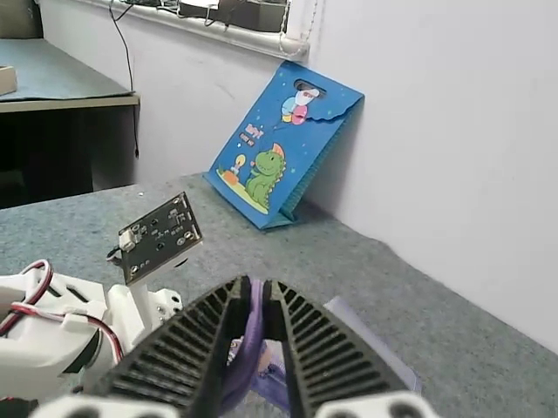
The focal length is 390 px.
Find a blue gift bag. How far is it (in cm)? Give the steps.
Location: (283, 148)
Endpoints: (241, 212), (320, 75)
Span in pixels = √((320 − 241)² + (212 − 75)²) = 158 px
Actual span ≈ 28.9 cm
Depth = focal length × actual span / span in pixels = 390 × 28.9 / 158 = 71.3 cm
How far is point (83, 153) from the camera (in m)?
1.281
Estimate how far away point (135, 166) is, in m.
1.443
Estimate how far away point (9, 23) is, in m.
2.372
